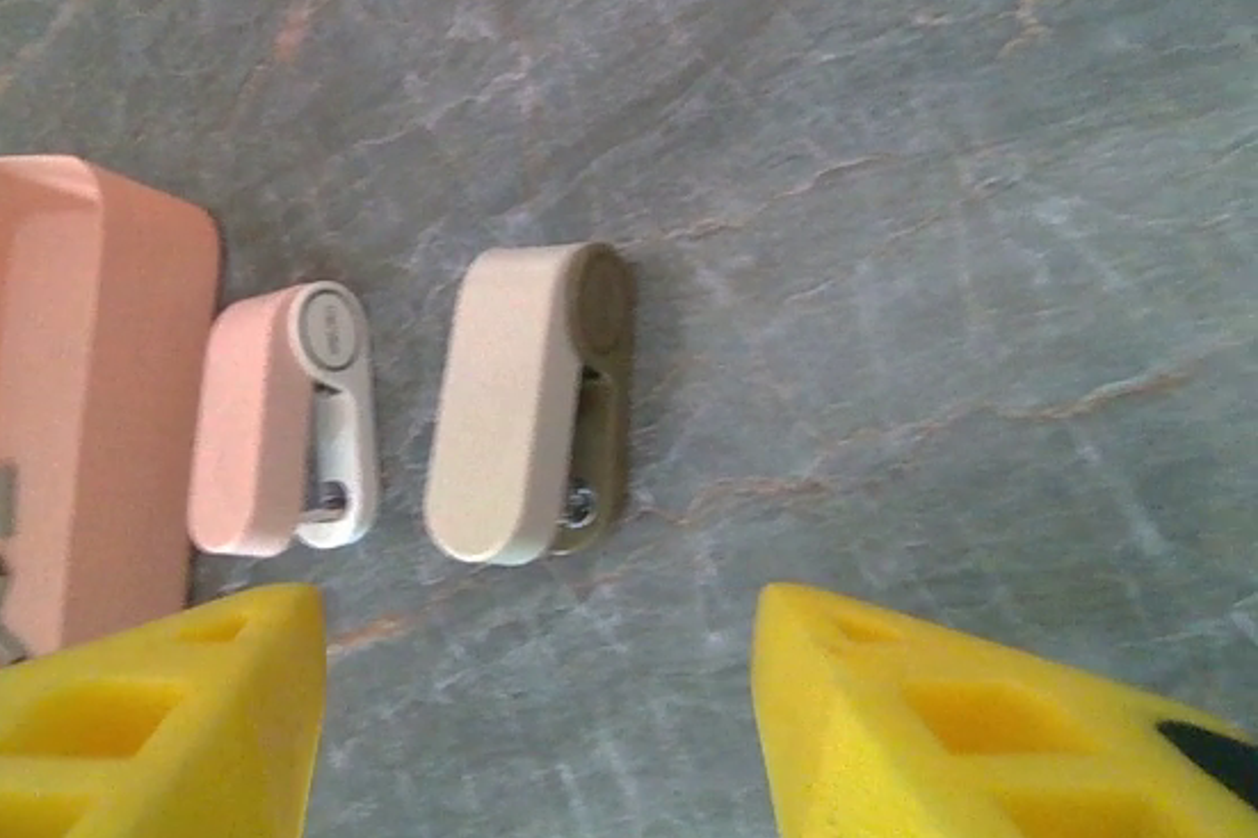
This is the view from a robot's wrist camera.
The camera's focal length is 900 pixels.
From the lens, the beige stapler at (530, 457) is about 6 inches away.
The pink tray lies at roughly 12 inches from the camera.
